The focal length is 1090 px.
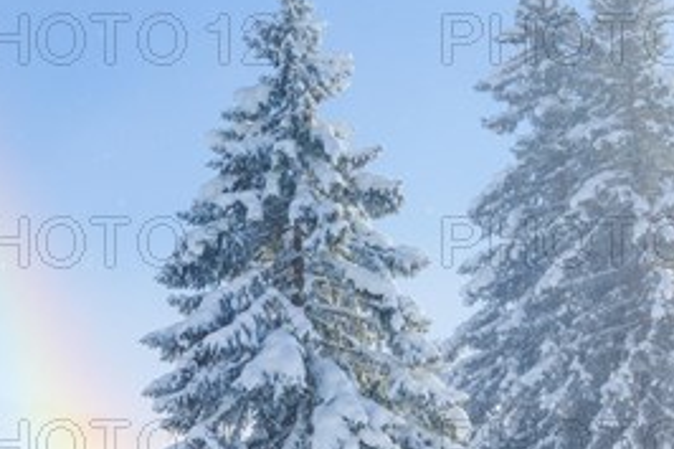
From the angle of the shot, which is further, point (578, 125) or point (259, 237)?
point (578, 125)

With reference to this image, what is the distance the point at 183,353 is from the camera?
16.5 metres

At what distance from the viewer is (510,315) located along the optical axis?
849 inches

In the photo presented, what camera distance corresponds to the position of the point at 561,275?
2028 cm

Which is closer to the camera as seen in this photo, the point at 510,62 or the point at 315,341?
the point at 315,341

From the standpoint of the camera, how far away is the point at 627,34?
72.8 ft

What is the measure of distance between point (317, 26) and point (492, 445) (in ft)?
28.3

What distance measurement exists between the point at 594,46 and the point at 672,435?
25.2ft

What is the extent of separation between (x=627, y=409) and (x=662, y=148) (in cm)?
510

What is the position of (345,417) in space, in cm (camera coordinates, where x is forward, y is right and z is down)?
(1538, 13, 271)

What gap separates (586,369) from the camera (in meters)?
20.2

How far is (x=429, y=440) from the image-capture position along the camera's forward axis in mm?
16245

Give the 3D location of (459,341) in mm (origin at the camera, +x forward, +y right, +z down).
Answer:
(22802, 2489, 2402)

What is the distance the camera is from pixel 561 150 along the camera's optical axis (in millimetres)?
22438

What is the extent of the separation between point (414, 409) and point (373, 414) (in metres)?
1.31

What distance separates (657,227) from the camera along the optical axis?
20.2 m

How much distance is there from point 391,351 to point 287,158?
3371 millimetres

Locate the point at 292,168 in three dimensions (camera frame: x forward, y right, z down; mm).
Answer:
(17022, -695, -856)

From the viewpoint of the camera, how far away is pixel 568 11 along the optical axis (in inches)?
955

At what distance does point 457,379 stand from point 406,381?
644cm
